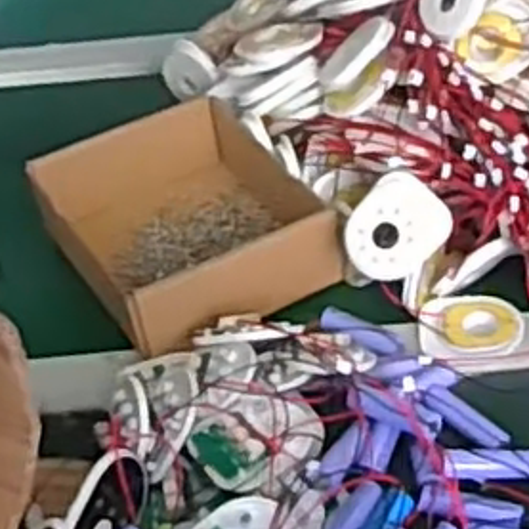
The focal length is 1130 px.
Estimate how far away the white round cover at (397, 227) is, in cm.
63.1
